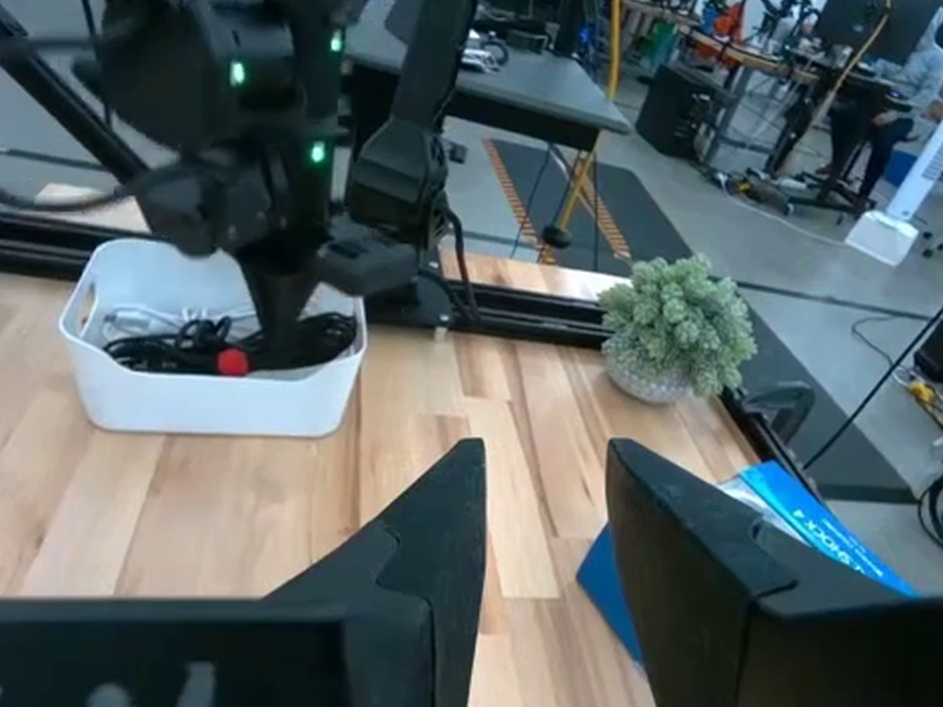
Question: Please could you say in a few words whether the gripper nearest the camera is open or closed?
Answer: It is open.

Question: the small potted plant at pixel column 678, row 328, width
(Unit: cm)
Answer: 13.1 centimetres

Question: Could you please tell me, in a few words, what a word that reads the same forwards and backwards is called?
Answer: A palindrome

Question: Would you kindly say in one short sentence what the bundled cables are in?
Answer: The cables are in a white bin on the wooden table.

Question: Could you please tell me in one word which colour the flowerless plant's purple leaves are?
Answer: Green

